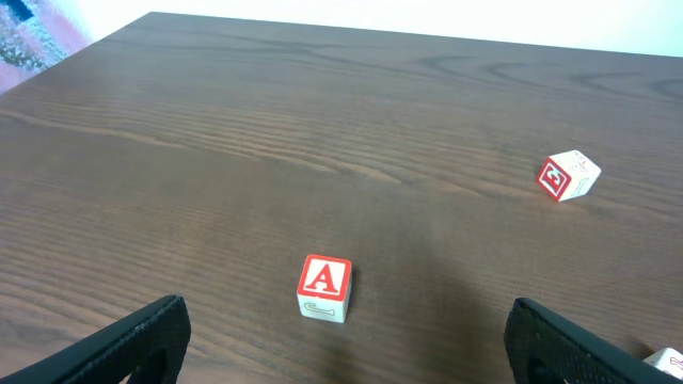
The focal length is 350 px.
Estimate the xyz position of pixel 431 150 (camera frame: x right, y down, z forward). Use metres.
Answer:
(0.089, -0.042, 0.350)

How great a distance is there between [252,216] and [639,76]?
523 mm

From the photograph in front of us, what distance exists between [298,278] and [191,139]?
0.694 ft

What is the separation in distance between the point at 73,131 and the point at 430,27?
1.674ft

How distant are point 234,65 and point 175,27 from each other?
0.643 ft

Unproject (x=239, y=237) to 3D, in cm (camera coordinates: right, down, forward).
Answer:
(-8.4, 3.6, 28.0)

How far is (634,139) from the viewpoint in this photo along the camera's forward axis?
1.183ft

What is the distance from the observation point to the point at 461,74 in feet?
1.506

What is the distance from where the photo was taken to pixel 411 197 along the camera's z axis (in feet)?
1.005

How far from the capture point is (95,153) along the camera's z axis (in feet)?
1.166

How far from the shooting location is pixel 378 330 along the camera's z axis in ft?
0.742

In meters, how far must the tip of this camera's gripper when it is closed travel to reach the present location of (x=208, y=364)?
0.161

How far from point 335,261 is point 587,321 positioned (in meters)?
0.172

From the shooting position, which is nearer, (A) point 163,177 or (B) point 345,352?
(B) point 345,352

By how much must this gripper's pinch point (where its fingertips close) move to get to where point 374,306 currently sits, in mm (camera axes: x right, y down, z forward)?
(22, 44, 142)

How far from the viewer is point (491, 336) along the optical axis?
0.222 m

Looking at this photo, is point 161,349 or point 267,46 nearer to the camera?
point 161,349

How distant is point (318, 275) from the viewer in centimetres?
22.1

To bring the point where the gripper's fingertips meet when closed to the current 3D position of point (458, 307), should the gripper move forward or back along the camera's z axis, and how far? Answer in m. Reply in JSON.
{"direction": "forward", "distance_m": 0.141}

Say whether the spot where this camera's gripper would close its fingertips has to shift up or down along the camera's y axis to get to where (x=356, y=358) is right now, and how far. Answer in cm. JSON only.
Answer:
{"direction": "down", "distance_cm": 6.9}

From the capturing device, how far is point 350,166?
335 mm

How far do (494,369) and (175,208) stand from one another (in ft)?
0.895

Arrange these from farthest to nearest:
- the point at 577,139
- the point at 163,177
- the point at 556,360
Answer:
the point at 577,139, the point at 163,177, the point at 556,360

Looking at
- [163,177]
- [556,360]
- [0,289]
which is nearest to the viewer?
[556,360]

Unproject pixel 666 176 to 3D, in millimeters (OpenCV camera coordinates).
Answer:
(303, -15, 322)

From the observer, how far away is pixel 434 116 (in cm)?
39.2

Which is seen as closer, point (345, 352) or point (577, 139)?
point (345, 352)
